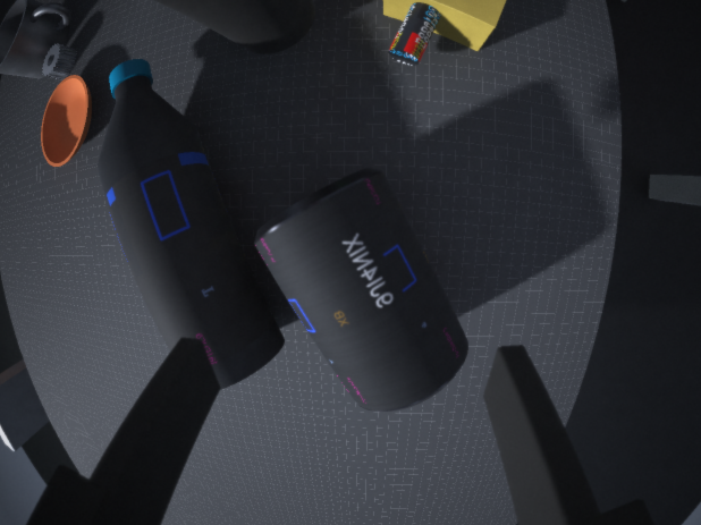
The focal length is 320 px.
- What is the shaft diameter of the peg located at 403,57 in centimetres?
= 1.8
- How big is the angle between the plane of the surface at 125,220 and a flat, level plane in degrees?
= 8
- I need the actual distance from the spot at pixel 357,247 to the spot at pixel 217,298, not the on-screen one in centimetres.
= 8.0
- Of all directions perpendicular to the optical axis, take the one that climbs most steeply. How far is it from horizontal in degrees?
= 14
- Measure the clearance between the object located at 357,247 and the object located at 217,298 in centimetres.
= 1.7
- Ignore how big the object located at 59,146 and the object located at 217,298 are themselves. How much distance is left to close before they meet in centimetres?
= 5.3
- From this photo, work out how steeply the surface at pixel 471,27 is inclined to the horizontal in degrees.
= 90
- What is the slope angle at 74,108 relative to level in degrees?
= 1
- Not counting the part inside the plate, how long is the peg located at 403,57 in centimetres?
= 3.5
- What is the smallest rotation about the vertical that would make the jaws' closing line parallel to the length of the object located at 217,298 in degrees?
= 69
